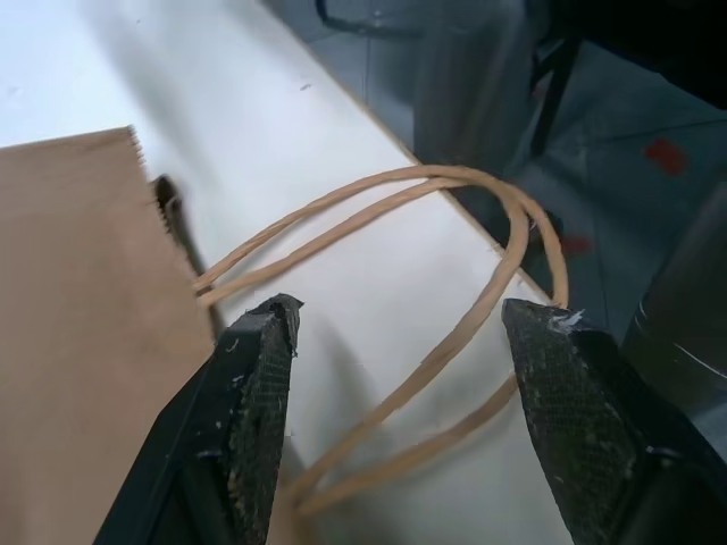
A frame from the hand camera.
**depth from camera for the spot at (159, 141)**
0.187 m

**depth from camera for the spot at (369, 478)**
0.113 m

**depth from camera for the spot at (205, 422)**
0.063 m

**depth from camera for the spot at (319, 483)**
0.118 m

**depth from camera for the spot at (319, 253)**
0.142 m

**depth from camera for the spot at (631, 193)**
0.827 m

